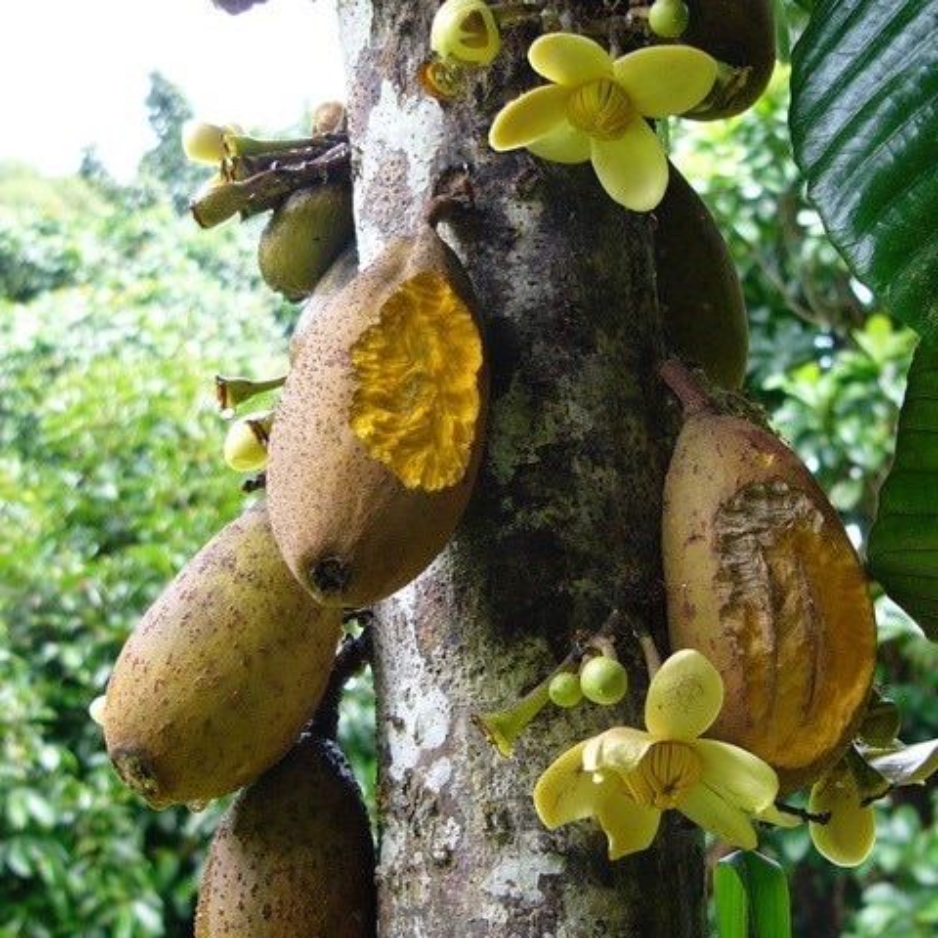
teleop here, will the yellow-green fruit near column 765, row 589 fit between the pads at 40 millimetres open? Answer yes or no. no
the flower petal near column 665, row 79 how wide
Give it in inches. 1.0 inches wide.
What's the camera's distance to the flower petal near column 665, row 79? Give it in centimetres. Around 73.1 centimetres.
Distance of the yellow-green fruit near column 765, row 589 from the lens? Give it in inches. Estimated at 27.9 inches.
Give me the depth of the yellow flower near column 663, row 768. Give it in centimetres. Maybe 69.0 centimetres.
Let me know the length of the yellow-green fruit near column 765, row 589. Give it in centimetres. That's around 15.0 centimetres.
